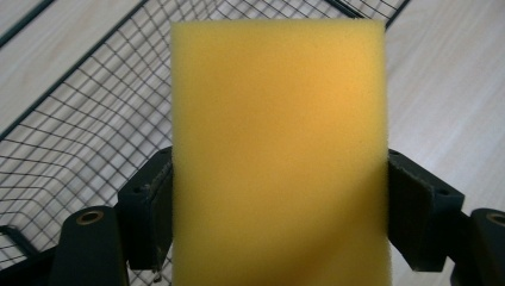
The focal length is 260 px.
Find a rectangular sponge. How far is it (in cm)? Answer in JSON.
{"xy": [278, 155], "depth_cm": 7.2}
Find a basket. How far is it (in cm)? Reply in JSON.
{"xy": [72, 119], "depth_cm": 24.5}
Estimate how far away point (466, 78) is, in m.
0.248
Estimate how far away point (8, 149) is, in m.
0.242
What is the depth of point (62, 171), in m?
0.236
